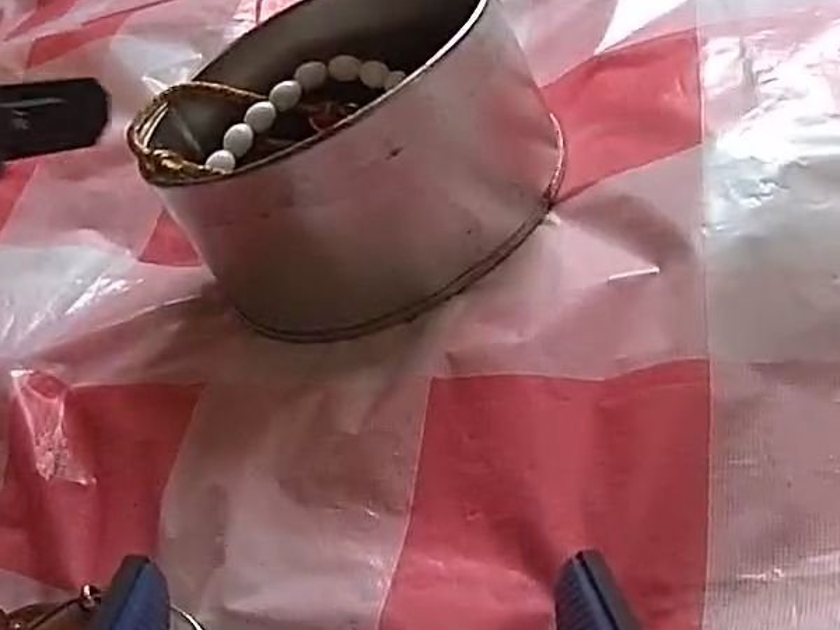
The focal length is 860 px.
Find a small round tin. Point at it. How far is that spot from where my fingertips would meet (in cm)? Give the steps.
Where the fingertips would meet: at (371, 601), depth ≈ 12.9 cm
Small round tin: at (354, 230), depth ≈ 18.2 cm
Ahead = object depth - fingertip depth = 18.2 - 12.9 = 5.3 cm
Right of the fingertips ≈ -0.3 cm
Down from the fingertips ≈ -6.5 cm
Total distance = √(ahead² + right² + down²) = √(5.3² + (-0.3)² + (-6.5)²) = 8.4 cm
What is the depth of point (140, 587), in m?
0.11
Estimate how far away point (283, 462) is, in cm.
17.6
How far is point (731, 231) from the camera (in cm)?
15.8
